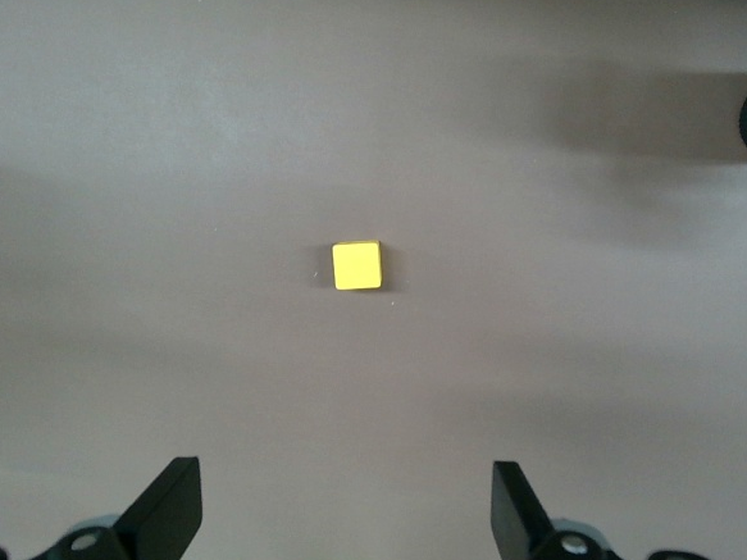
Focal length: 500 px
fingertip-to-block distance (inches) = 15.4
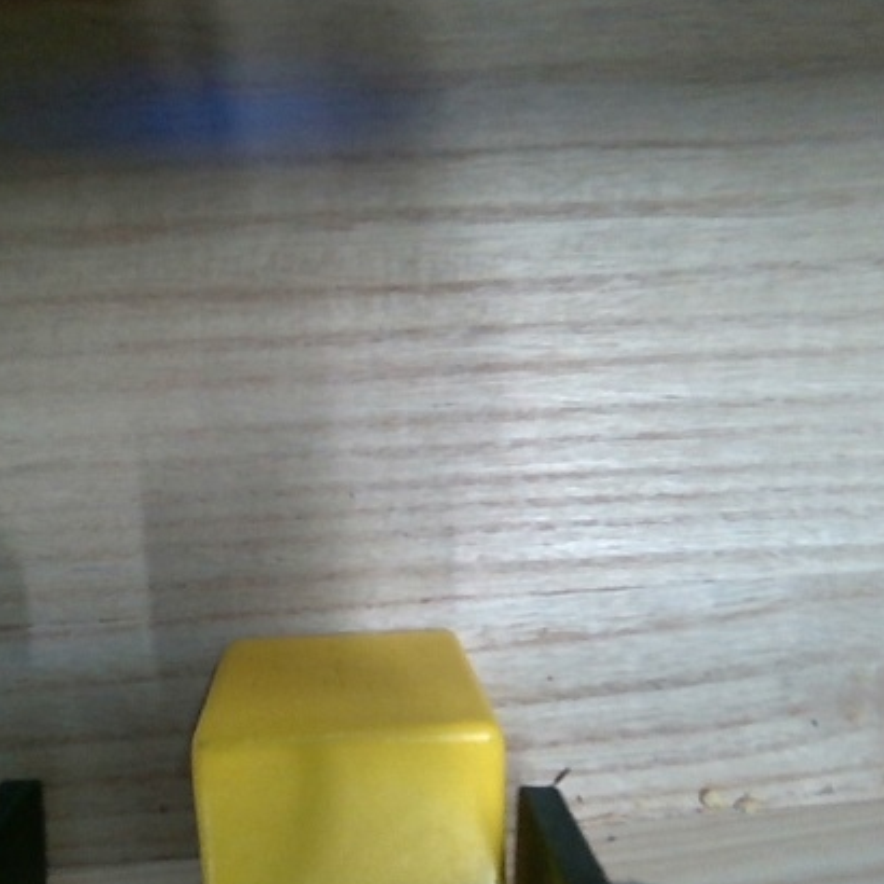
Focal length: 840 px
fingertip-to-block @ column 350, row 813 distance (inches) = 1.3
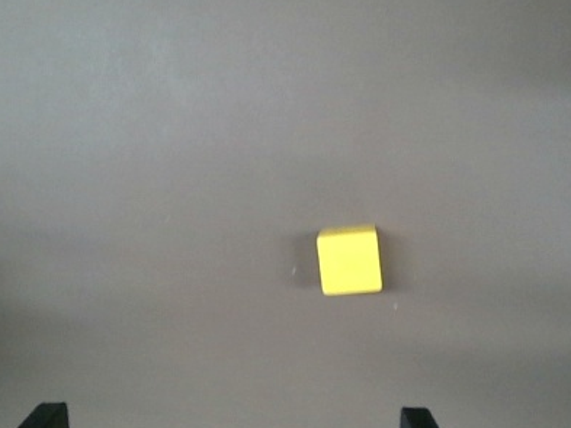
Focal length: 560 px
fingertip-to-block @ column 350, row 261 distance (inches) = 12.4
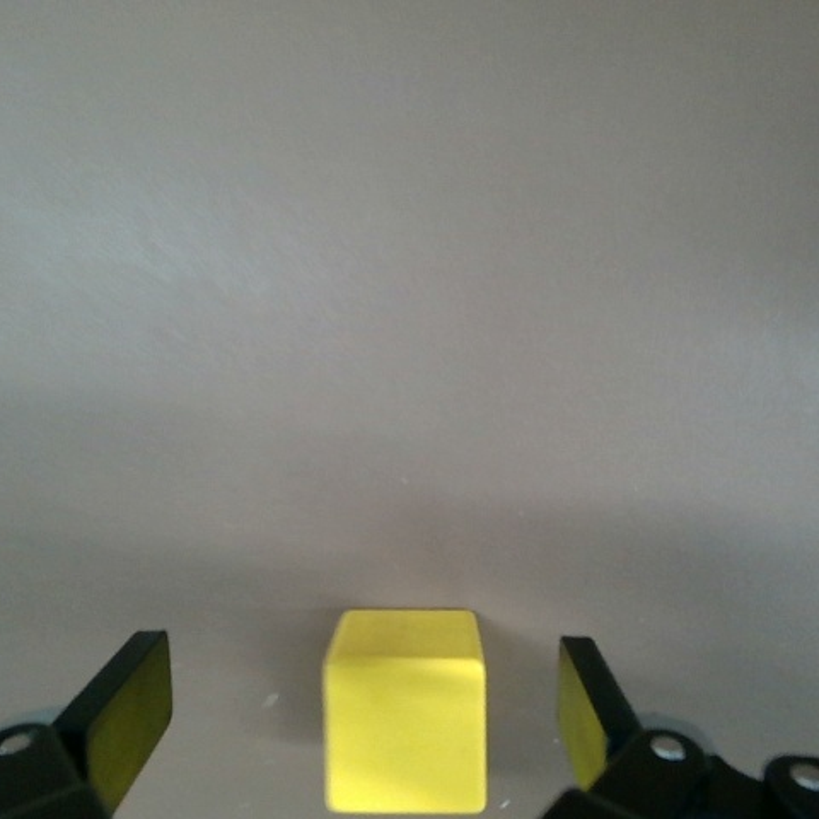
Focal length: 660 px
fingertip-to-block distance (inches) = 2.2
